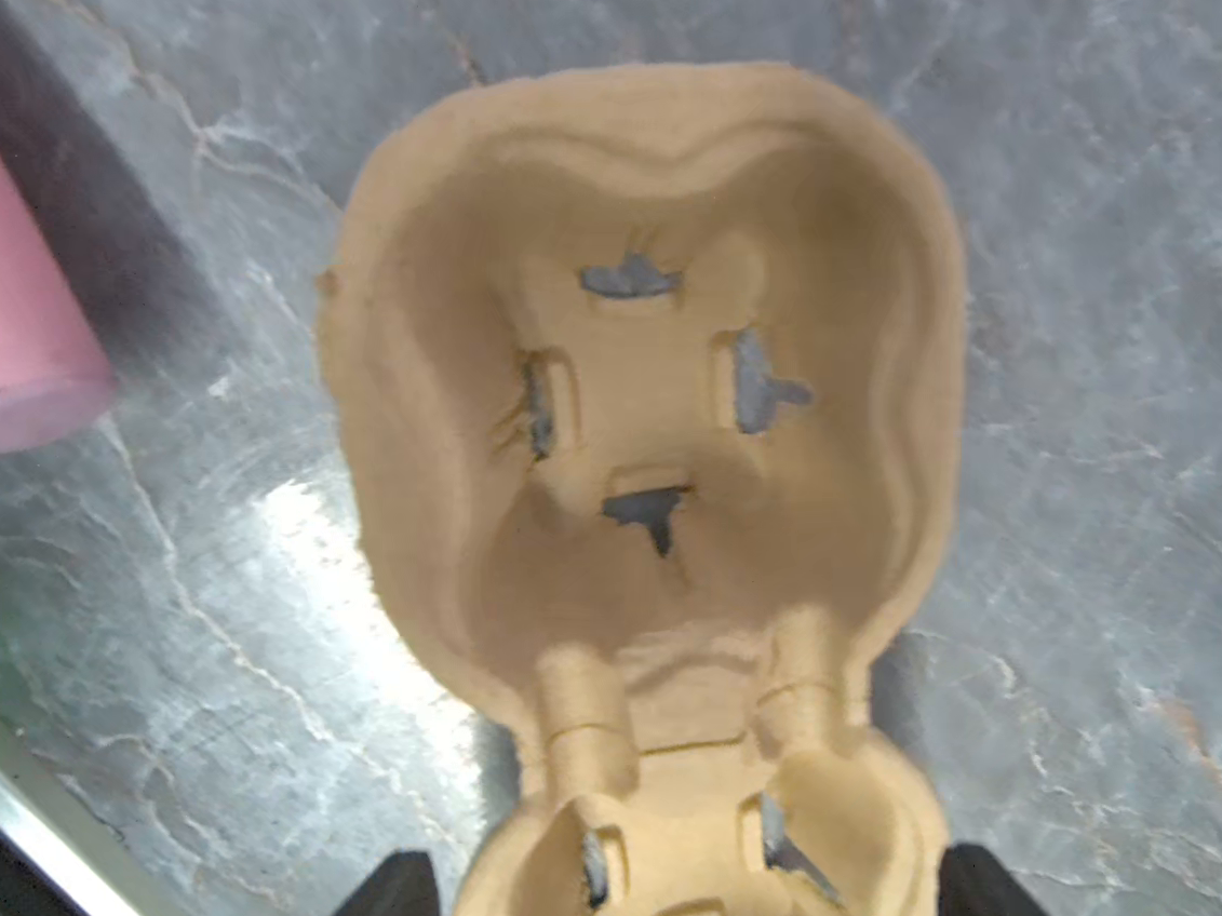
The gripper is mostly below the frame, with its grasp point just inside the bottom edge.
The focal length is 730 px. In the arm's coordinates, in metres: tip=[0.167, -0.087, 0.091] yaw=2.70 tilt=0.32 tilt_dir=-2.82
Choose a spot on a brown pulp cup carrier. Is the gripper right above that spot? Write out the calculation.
Brown pulp cup carrier: pixel (641, 307)
Spot straight below the gripper: (610, 717)
Gap right in the image: about 0.014 m
Gap up in the image: about 0.068 m
Image right, in the arm's axes = (cos(yaw), sin(yaw)) = (cos(2.70), sin(2.70)) = (-0.904, 0.427)
Image up, in the arm's axes = (-sin(yaw), cos(yaw)) = (-0.427, -0.904)
Move = gap right * image right + gap up * image up = 0.014 * (-0.904, 0.427) + 0.068 * (-0.427, -0.904) = (-0.042, -0.055) m
Target = tip + move = (0.167, -0.087) + (-0.042, -0.055) = (0.125, -0.142) m
Distance to move = sqrt((-0.042)^2 + (-0.055)^2) = 0.069 m
Lined up (within 0.02 m)? 0.069 >= 0.02, so no
